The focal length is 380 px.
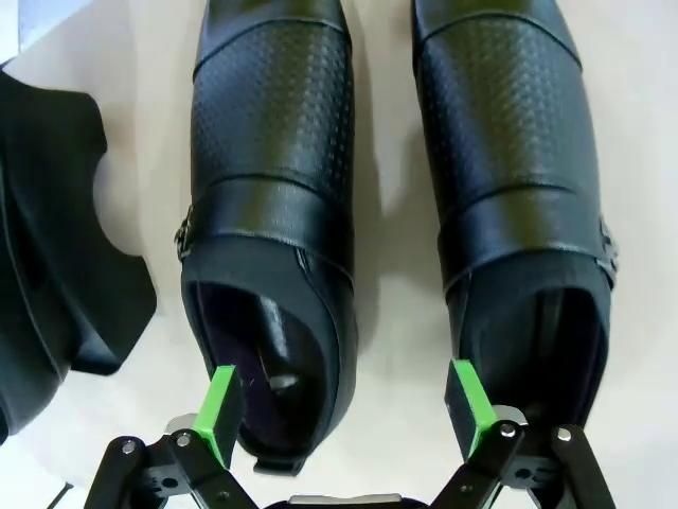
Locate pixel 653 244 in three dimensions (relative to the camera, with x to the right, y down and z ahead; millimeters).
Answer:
(198, -11, 184)

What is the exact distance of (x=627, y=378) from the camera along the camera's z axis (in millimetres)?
221

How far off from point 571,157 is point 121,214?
0.274 metres

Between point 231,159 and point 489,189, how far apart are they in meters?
0.096

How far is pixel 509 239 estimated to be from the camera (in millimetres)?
118

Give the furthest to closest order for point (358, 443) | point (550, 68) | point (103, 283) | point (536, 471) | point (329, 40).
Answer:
point (358, 443)
point (103, 283)
point (329, 40)
point (550, 68)
point (536, 471)

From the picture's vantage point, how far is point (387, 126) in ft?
0.640

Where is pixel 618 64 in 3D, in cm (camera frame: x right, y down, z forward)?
(15.6, -11.0, 15.3)

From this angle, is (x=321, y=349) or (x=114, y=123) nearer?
(x=321, y=349)

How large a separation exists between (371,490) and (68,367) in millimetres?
272

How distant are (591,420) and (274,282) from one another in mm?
274

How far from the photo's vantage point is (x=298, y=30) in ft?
0.479

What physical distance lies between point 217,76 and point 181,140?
0.077 m

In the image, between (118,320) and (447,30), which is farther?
(118,320)

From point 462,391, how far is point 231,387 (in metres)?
0.080

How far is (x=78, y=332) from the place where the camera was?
0.678ft

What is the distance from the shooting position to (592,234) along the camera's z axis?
0.377 feet

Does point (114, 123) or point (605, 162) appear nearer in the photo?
point (605, 162)

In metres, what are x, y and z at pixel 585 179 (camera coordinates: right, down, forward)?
(0.094, -0.031, 0.124)

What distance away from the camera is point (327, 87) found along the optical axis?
0.149m

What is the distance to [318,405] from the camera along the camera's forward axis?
164 mm

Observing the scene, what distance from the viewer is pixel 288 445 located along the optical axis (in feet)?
0.545

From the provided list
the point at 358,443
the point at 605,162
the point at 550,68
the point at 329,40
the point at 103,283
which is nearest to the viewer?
the point at 550,68
